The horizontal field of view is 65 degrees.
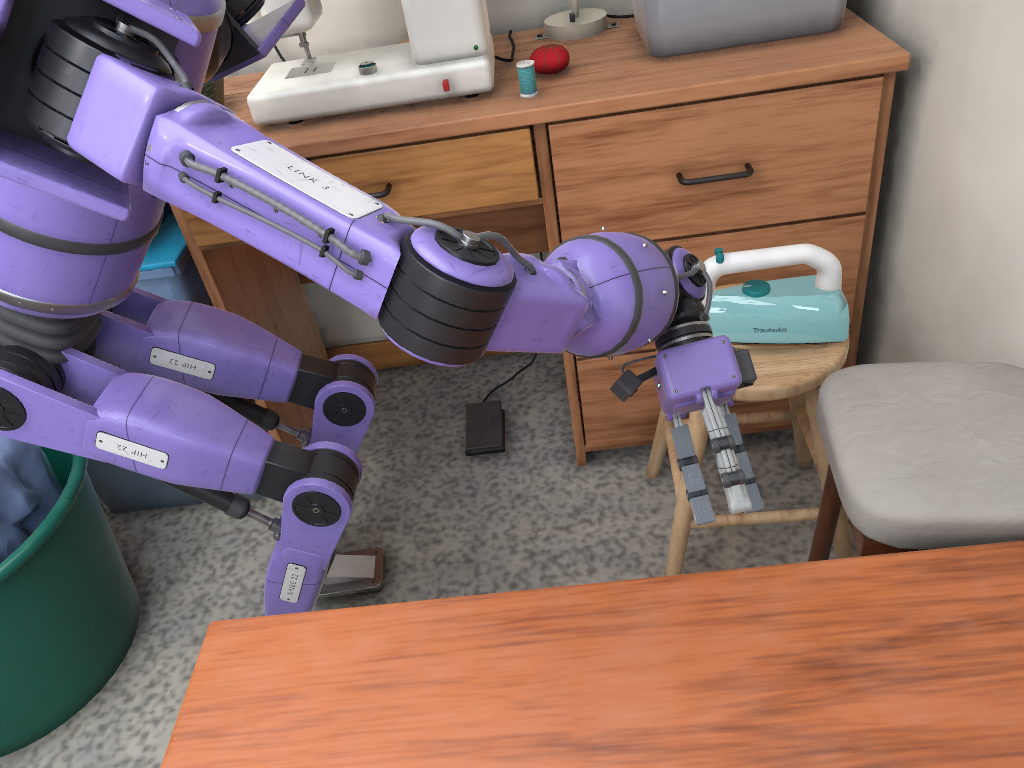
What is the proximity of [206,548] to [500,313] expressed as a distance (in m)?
1.284

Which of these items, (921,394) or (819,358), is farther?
(819,358)

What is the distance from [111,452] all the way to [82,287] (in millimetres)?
218

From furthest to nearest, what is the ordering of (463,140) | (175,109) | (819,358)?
(463,140) > (819,358) > (175,109)

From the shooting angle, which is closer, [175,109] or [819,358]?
[175,109]

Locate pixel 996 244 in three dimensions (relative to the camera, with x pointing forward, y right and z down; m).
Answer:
(1.089, 0.650, -0.187)

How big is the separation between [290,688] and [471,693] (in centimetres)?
18.4

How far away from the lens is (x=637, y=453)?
1741 mm

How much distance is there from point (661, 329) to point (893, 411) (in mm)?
328

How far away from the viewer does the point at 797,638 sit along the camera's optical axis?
2.521 ft

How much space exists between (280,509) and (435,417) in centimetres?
41.3

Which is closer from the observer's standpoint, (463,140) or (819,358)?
(819,358)

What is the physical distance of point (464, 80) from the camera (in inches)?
51.32

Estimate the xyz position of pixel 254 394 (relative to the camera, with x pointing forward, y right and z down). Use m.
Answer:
(1.250, -0.397, 0.016)

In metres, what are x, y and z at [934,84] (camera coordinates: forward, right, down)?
(1.207, 0.629, -0.446)

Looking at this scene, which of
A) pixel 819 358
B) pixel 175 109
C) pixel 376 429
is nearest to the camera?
pixel 175 109

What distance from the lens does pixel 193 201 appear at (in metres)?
0.672

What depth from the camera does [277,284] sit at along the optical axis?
1768 mm

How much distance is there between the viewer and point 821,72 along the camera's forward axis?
1218 mm

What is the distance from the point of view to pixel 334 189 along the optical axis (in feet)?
2.220

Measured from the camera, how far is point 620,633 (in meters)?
0.801

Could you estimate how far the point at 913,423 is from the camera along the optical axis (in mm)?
921

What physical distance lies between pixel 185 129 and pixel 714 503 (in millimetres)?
1235
